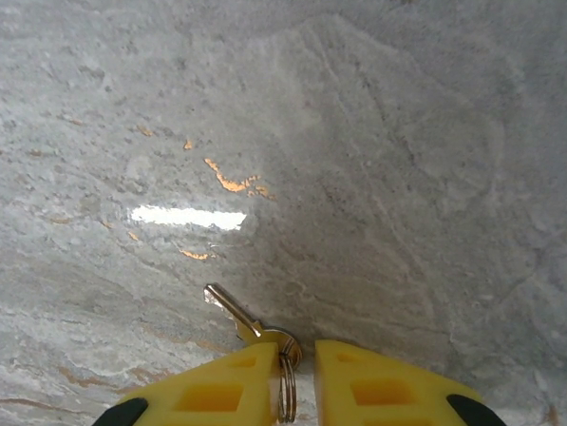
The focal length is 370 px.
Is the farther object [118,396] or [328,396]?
[118,396]

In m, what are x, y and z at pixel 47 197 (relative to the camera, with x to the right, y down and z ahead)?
(-0.055, -0.004, 0.087)

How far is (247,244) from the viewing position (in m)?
0.08

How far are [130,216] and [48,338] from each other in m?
0.06

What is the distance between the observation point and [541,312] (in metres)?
0.07

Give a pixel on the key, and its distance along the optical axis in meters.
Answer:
[236,313], 0.090 meters

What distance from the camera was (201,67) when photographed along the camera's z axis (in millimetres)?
67

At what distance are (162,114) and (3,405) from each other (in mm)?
126

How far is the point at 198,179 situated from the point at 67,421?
10.6cm

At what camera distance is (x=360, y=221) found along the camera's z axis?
74 millimetres

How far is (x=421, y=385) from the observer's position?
66 millimetres

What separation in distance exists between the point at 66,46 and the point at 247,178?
42mm

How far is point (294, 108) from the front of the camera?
0.07 meters

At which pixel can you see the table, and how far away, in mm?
[386, 131], 65 mm

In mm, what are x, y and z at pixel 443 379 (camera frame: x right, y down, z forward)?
(30, 31, 68)

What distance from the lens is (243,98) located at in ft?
0.22

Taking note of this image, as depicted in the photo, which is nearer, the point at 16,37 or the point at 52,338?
the point at 16,37

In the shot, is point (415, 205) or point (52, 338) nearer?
point (415, 205)

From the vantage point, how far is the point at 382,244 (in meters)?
0.07
